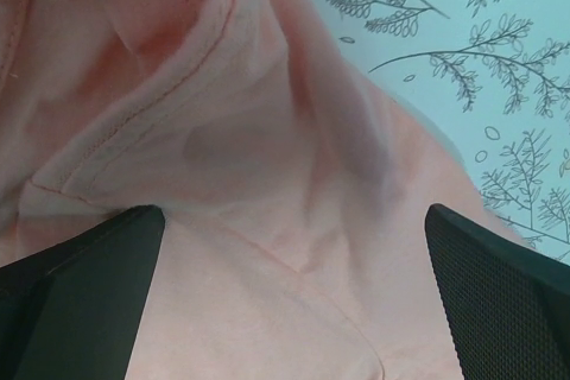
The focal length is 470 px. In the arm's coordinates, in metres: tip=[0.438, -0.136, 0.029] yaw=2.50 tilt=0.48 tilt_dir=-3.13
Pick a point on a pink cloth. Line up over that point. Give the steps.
Pink cloth: pixel (127, 54)
Going straight down, the gripper lands at: (277, 193)
Offset right in the image ~ -0.038 m
Offset up in the image ~ 0.053 m
Image right, in the arm's axes = (cos(yaw), sin(yaw)) = (cos(2.50), sin(2.50)) = (-0.801, 0.598)
Image up, in the arm's axes = (-sin(yaw), cos(yaw)) = (-0.598, -0.801)
Move = offset right * image right + offset up * image up = -0.038 * (-0.801, 0.598) + 0.053 * (-0.598, -0.801) = (-0.001, -0.065) m
Target = tip + move = (0.438, -0.136) + (-0.001, -0.065) = (0.437, -0.201) m
Length of the move = sqrt((-0.001)**2 + (-0.065)**2) = 0.065 m
Lined up before moving (within 0.02 m)? 0.065 >= 0.02, so no
